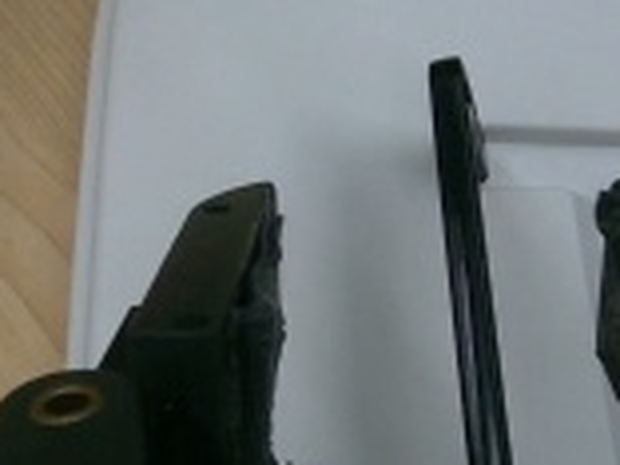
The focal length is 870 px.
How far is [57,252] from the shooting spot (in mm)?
211

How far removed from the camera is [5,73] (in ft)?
0.740

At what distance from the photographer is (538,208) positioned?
20.3 centimetres

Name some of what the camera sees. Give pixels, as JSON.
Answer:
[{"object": "black handle", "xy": [474, 371]}]

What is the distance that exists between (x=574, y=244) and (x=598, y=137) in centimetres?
3.0

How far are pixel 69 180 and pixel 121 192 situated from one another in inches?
1.33

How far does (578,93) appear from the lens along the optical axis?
0.212 m

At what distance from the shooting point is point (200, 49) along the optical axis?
0.670 feet

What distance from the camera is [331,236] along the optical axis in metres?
0.191

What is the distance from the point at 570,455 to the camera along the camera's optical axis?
0.601ft

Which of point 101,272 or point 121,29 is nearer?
point 101,272

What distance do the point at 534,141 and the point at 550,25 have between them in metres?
0.033

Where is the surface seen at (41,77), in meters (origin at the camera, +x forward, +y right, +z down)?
(0.226, -0.069, -0.040)

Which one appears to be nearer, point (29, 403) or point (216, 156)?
point (29, 403)

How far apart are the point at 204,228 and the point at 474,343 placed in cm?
6.4

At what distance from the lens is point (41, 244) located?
0.692ft

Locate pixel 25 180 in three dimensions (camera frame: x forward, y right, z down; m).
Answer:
(0.216, -0.069, -0.013)
